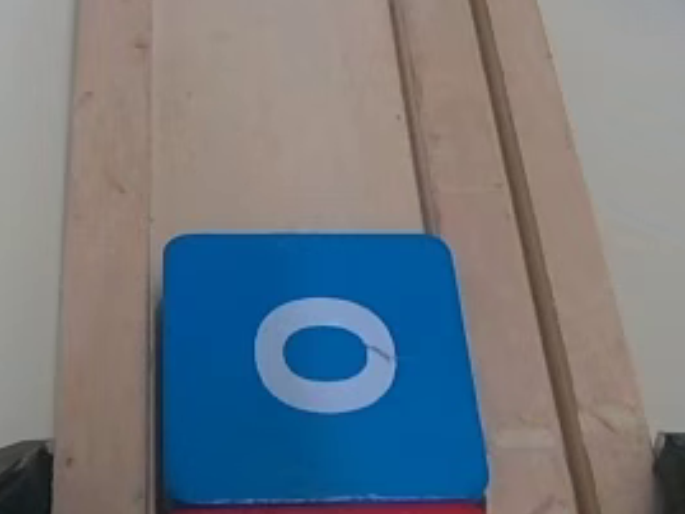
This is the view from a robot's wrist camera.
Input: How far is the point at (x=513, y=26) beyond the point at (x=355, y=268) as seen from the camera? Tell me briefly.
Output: 38 mm more distance.
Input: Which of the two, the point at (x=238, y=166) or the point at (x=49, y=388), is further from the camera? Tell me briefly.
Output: Farther: the point at (x=238, y=166)
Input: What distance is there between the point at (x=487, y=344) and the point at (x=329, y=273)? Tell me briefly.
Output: Roughly 20 mm in a straight line.
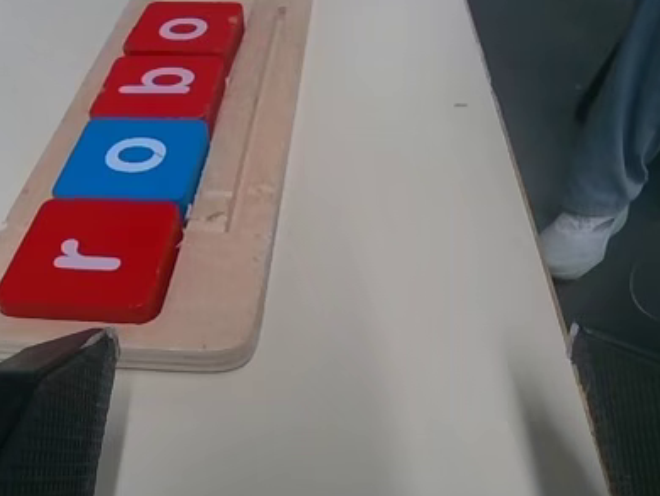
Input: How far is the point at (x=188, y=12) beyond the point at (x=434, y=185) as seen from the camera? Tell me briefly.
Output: 43 mm more distance.
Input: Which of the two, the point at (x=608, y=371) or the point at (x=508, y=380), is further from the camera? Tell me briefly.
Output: Farther: the point at (x=508, y=380)
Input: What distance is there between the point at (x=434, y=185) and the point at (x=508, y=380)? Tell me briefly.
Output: Roughly 58 mm in a straight line.
